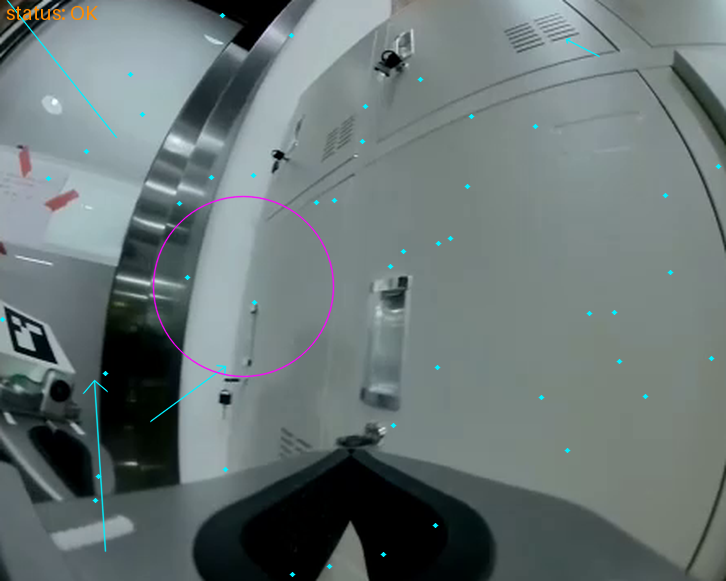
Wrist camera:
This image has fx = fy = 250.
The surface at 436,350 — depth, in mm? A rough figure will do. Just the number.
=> 163
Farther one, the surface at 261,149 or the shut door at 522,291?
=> surface at 261,149
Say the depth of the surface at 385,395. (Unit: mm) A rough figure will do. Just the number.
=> 181
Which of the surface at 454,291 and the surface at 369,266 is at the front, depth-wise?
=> surface at 454,291
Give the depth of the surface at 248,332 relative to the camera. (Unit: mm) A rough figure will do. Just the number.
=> 413
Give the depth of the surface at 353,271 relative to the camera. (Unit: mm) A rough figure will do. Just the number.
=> 249
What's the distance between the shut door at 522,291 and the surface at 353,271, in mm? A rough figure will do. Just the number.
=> 157
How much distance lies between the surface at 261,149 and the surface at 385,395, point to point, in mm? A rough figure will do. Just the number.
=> 634
